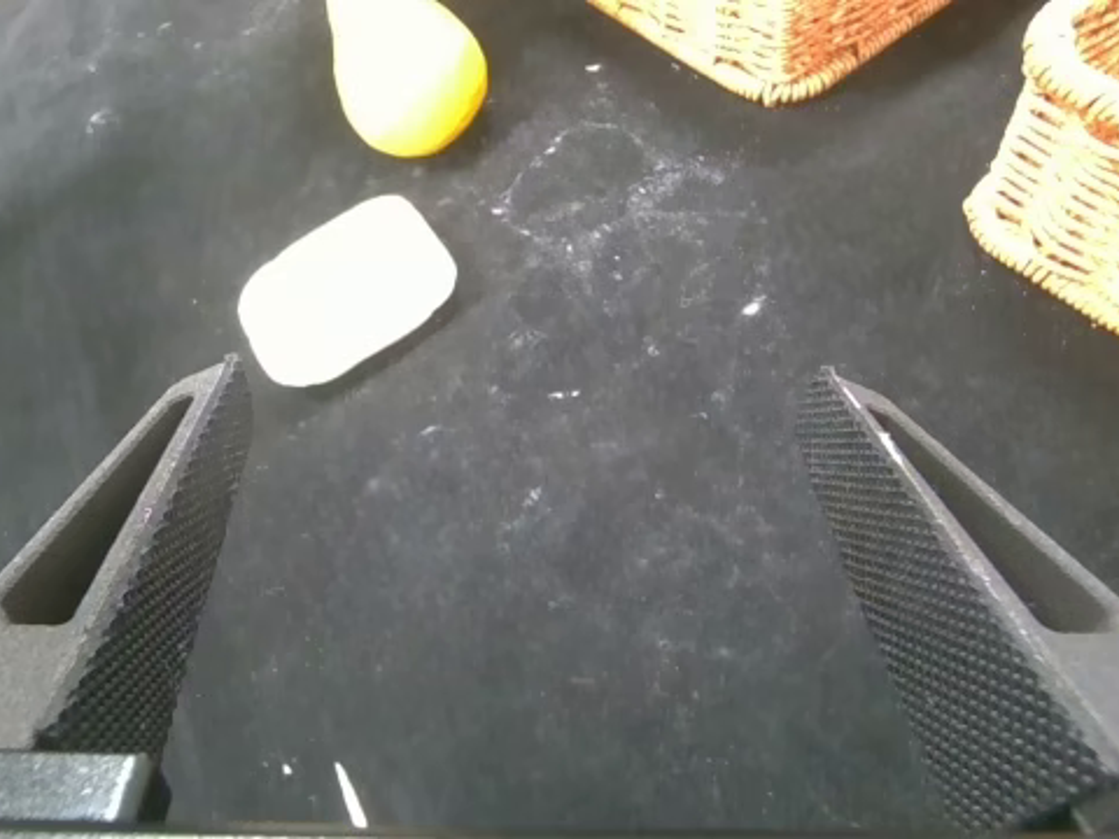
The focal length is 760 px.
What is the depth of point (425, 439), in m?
0.28
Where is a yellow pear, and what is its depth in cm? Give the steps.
Pixel: (409, 54)
Edge pixels: (336, 79), (486, 79)
Apparent size = 486 - 336 = 150 px
Physical size: about 6.8 cm
Distance = focal length * physical size / apparent size = 760 * 6.8 / 150 = 34.5 cm
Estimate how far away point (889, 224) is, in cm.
27.0
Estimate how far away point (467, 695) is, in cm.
23.1
